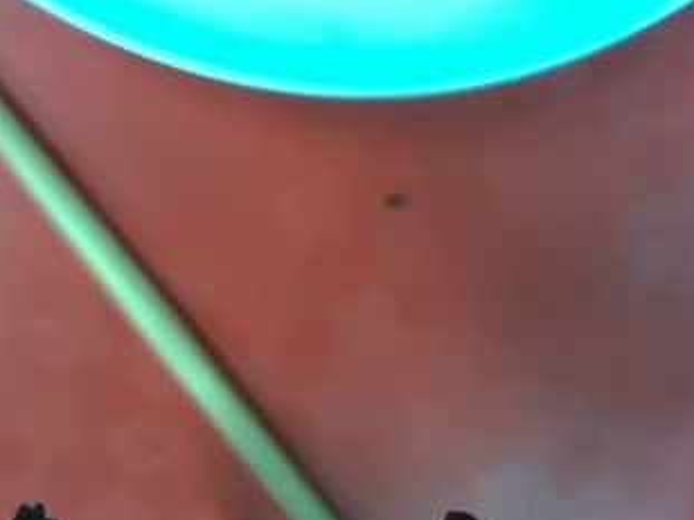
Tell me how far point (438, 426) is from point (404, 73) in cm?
6.9

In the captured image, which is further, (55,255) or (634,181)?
(634,181)

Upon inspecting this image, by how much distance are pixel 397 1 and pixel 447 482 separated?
0.308 ft

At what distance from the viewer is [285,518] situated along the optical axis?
14.6 centimetres

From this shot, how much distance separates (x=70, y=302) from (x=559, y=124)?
0.095 meters

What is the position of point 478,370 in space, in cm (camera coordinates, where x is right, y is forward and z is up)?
(2.6, 14.8, -2.2)

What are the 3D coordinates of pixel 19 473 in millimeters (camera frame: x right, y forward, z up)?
(-63, 132, -41)

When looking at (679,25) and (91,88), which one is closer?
(91,88)

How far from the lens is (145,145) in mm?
125

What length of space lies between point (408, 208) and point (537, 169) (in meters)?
0.025

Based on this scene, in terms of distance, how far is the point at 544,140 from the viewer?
0.141 m

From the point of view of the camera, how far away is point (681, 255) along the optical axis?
153 mm

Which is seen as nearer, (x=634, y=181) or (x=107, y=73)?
(x=107, y=73)

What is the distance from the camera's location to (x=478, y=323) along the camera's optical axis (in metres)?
0.146

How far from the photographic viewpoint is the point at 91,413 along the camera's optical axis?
0.434 ft

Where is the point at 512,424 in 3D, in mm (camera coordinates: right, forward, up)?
(33, 152, -34)

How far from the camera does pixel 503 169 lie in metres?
0.141

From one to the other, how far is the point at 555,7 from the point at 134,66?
0.073 m

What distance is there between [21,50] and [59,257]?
1.40 inches

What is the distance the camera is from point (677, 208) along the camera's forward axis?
15.0cm

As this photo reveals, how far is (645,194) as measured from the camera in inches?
5.83
